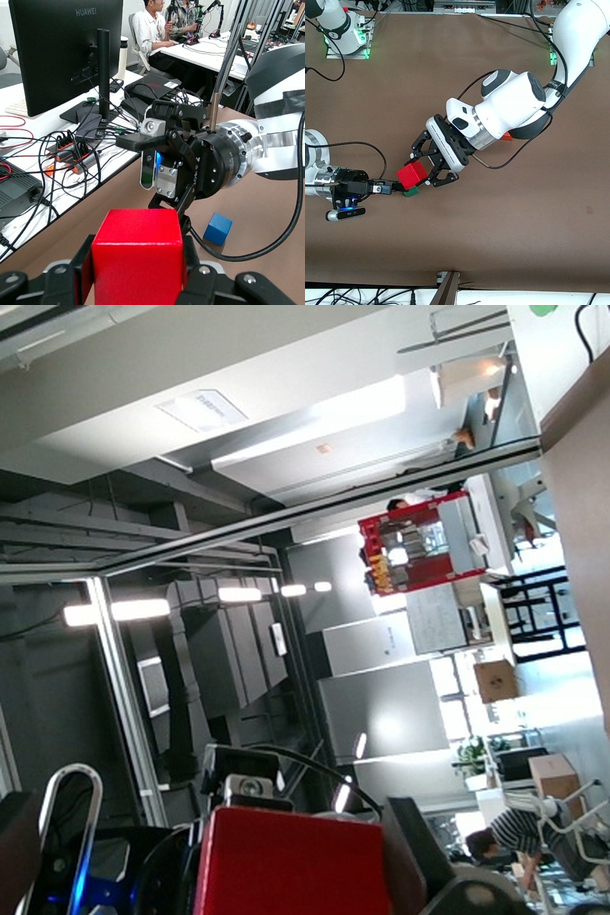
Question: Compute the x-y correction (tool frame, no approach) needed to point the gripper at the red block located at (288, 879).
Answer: right: 0.023 meters / down: 0.044 meters

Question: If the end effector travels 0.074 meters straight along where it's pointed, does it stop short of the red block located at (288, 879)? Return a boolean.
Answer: false

